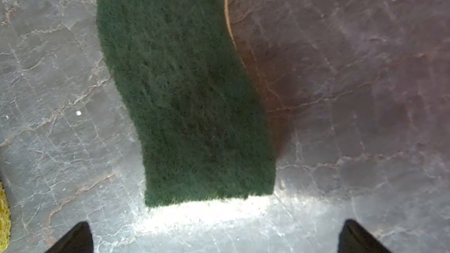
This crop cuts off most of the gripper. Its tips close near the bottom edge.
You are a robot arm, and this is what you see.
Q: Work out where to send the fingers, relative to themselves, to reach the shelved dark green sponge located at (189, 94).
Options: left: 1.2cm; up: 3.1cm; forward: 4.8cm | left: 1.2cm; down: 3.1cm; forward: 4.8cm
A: left: 1.2cm; up: 3.1cm; forward: 4.8cm
